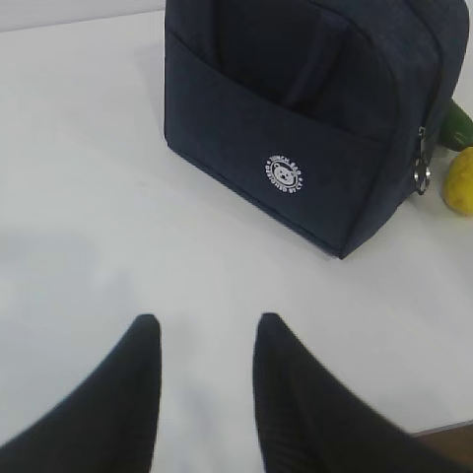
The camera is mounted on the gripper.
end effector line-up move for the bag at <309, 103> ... Right by 2.8 inches and up by 1.1 inches
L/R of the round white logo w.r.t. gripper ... Right
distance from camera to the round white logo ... 14.7 inches
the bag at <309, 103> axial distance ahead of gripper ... 9.1 inches
